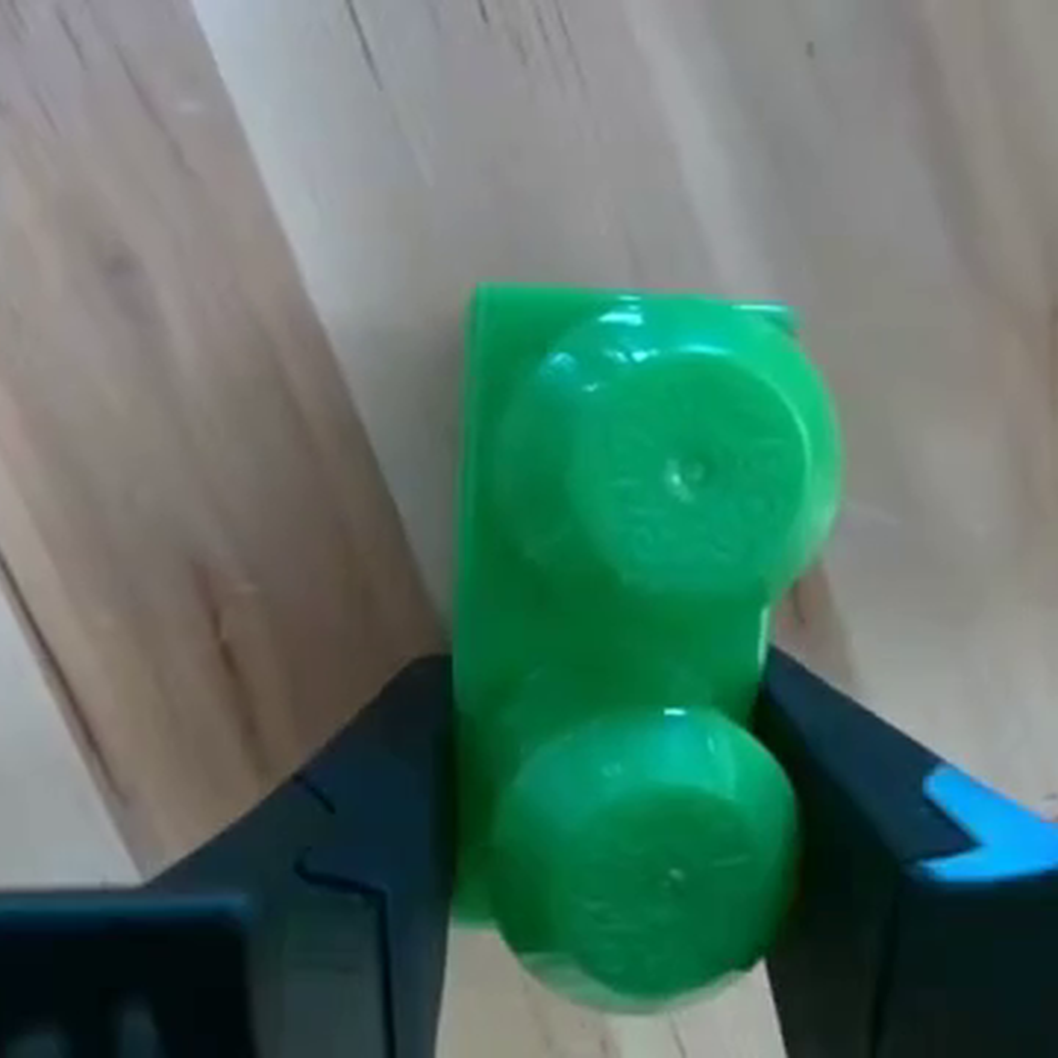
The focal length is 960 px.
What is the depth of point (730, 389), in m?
0.079
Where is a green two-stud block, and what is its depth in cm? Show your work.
Location: (639, 589)
Opposite edges: (452, 643), (766, 657)
Apparent size = sqrt((766 - 452)^2 + (657 - 643)^2) = 314 px
Real size ≈ 2.9 cm
Depth = focal length * real size / apparent size = 960 * 2.9 / 314 = 8.9 cm
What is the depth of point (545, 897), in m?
0.080
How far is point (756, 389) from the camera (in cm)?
7.9
